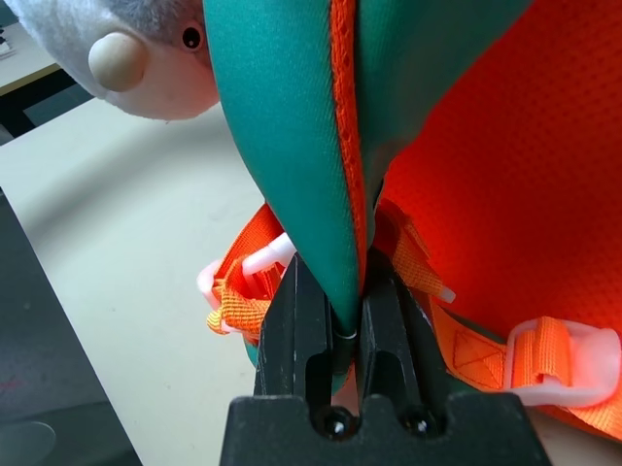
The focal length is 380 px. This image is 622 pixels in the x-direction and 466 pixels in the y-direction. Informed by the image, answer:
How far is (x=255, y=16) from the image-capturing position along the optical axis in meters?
0.072

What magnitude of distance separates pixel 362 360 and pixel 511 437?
0.114ft

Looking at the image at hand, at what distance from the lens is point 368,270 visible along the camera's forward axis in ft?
0.336

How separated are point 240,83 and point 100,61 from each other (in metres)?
0.072

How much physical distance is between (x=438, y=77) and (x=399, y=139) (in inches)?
0.60

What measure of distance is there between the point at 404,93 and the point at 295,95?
2.3 cm

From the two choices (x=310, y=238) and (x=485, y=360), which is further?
(x=485, y=360)

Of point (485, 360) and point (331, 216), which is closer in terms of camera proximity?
point (331, 216)

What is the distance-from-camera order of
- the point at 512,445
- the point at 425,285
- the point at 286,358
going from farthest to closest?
1. the point at 425,285
2. the point at 286,358
3. the point at 512,445

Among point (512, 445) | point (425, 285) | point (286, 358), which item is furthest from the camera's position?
point (425, 285)

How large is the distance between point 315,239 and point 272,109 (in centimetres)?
3.1

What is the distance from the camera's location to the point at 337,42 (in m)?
0.070

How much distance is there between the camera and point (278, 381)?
77 millimetres

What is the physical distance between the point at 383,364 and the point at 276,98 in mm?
60

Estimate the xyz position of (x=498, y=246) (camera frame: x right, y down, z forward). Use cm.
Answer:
(8.6, 0.6, 17.1)

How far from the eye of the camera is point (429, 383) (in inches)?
2.92

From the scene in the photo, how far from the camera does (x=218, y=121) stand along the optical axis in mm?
494

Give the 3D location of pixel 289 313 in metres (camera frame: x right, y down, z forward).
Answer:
(-0.004, 0.019, 0.092)

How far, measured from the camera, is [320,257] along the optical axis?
0.093 m

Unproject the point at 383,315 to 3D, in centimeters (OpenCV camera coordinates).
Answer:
(1.8, 1.9, 8.9)

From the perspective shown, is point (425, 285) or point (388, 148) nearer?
point (388, 148)

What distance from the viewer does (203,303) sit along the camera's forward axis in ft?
0.884

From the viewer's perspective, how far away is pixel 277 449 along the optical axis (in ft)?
0.191
